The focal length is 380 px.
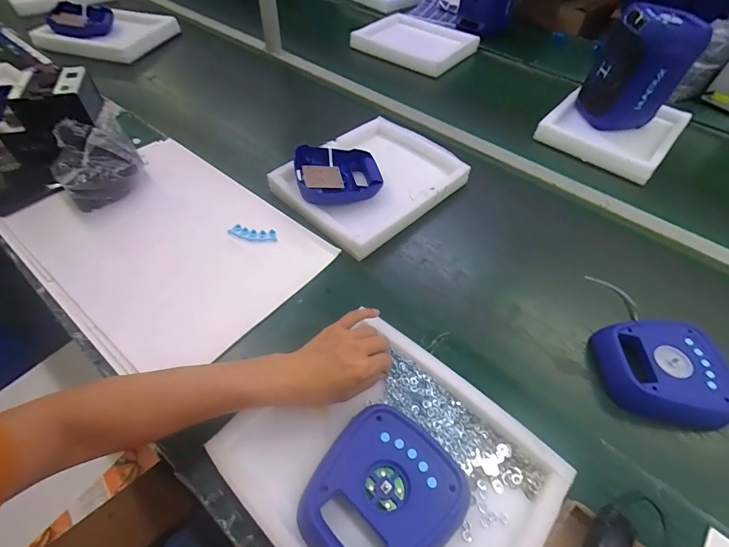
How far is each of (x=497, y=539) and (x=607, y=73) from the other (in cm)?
104.7

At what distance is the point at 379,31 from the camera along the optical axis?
53.14 inches

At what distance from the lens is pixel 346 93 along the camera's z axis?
1.30m

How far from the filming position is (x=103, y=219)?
2.543 feet

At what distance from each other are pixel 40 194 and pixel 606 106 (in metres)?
1.28

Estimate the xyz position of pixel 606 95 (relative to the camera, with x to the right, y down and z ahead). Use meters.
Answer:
(0.604, -0.444, 0.950)

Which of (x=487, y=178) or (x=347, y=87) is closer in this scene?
(x=487, y=178)

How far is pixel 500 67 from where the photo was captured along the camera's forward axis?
123.5 cm

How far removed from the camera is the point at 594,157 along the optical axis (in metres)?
0.91

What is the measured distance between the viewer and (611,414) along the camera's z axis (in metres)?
0.55

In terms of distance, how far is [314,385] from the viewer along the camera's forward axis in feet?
1.51

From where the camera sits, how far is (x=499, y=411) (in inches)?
20.34

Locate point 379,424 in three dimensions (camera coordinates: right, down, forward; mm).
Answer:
(18, 187, 471)

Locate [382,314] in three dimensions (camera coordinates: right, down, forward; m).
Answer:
(0.031, 0.068, 0.639)

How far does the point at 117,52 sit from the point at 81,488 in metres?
1.17

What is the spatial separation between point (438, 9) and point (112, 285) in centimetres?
158.5

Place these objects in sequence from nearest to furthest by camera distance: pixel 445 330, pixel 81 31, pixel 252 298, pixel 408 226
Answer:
1. pixel 445 330
2. pixel 408 226
3. pixel 252 298
4. pixel 81 31

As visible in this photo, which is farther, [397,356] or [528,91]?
[528,91]

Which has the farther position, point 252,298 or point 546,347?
point 252,298

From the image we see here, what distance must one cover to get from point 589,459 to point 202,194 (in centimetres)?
84.5

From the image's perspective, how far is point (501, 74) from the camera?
1239 mm

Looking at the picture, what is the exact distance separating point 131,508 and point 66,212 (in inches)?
24.73

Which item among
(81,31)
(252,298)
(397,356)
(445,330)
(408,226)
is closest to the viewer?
(397,356)
